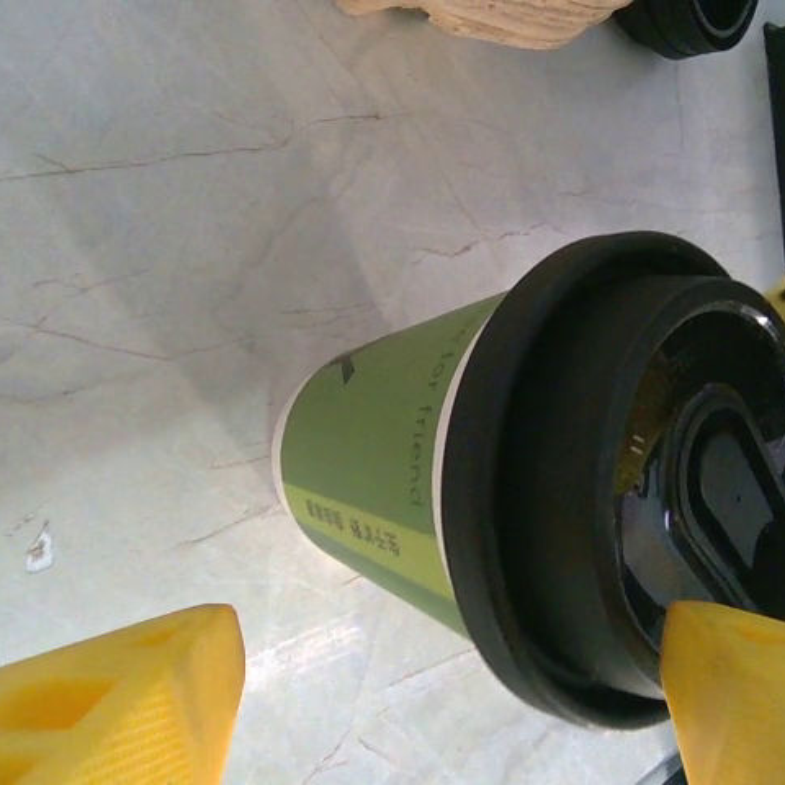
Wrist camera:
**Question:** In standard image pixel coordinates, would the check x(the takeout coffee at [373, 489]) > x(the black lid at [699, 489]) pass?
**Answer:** no

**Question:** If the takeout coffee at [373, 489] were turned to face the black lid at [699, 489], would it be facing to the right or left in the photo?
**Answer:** right

